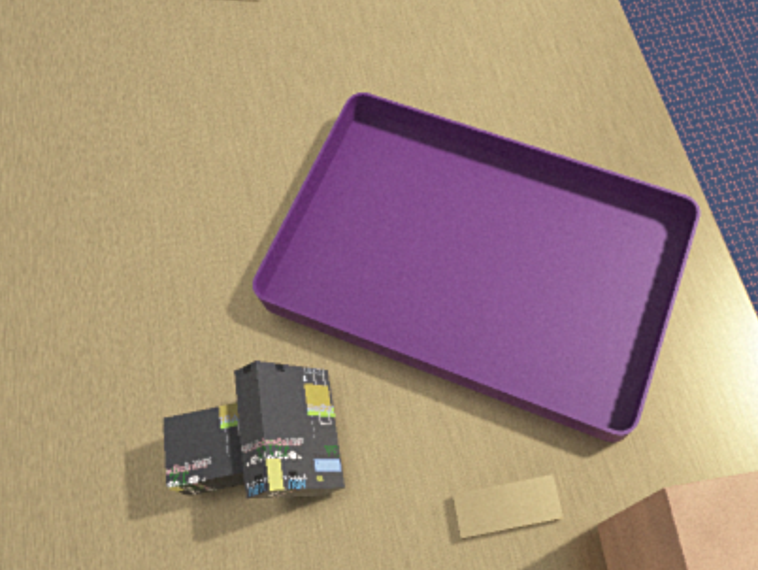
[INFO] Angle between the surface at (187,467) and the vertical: 90 deg
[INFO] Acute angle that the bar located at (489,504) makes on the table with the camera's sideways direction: 9 deg
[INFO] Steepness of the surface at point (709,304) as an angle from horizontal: 0 deg
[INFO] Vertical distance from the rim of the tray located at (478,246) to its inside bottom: 0.031 meters
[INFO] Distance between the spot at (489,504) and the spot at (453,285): 0.189 meters
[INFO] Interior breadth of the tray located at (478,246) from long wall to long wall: 0.218 meters
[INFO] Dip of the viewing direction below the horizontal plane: 68 deg
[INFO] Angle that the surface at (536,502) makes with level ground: 0 deg
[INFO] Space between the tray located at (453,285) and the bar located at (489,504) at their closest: 0.042 meters
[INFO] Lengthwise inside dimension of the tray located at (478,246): 0.335 meters
